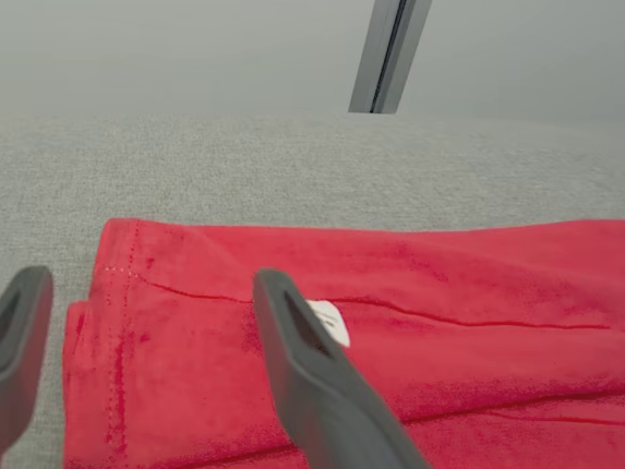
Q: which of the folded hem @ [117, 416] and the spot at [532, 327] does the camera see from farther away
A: The spot at [532, 327].
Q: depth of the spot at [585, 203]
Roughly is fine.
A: 33 centimetres.
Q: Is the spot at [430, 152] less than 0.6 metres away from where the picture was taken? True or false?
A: True.
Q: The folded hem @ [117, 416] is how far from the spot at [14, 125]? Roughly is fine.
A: 27 centimetres.
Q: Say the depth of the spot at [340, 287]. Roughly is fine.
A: 21 centimetres.
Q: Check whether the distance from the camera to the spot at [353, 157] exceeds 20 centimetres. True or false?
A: True.
